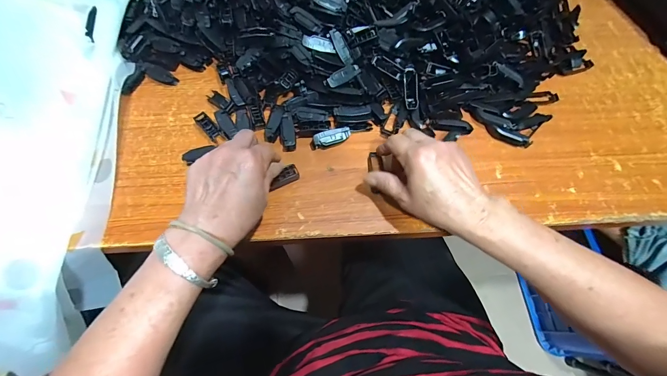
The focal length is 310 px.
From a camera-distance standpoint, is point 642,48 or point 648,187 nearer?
point 648,187

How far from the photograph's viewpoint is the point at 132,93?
1.431 feet

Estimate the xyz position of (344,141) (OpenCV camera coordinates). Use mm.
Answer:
(14, -60, 408)

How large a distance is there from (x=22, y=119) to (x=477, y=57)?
565 mm

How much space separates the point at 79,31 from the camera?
429 millimetres

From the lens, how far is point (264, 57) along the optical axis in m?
0.410

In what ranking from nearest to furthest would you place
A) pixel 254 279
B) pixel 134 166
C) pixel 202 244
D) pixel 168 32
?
1. pixel 202 244
2. pixel 134 166
3. pixel 168 32
4. pixel 254 279

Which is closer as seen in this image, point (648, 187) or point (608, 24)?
point (648, 187)

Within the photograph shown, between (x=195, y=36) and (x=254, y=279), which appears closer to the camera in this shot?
(x=195, y=36)

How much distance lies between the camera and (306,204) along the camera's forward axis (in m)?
0.378

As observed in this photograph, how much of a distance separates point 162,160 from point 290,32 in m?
0.239

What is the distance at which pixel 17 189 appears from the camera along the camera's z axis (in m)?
0.360

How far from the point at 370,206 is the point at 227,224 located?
0.561 feet

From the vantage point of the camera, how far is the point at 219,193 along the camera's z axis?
282mm

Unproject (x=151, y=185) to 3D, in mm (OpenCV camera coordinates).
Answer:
(-222, -3, 384)

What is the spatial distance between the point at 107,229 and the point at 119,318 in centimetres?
16.3

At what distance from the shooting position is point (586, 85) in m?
0.458

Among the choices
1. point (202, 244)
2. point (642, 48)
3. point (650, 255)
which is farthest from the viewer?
point (650, 255)

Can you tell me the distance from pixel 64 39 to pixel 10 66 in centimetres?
7.8

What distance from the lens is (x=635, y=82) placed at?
1.500 feet

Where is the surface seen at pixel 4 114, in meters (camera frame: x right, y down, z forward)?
(-0.371, -0.082, 0.355)

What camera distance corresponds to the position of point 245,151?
11.74 inches

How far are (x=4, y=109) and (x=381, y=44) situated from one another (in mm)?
460
